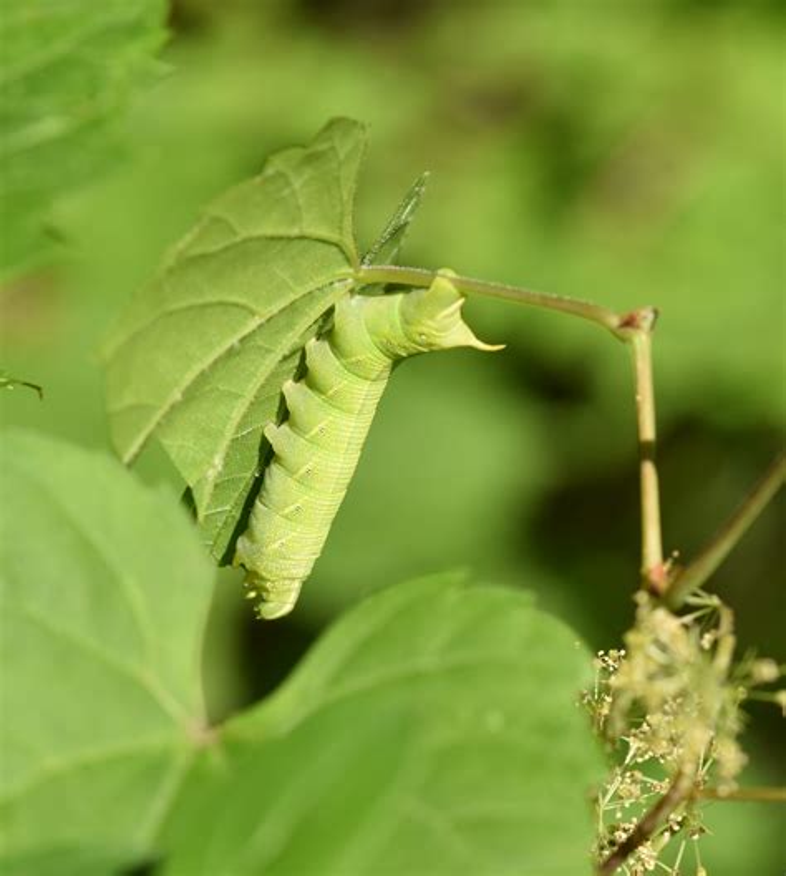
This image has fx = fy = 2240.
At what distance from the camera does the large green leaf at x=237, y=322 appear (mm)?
322 millimetres.

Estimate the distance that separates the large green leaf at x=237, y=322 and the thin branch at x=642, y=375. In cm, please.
6.0 centimetres.

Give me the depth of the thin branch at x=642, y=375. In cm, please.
30.4 centimetres.

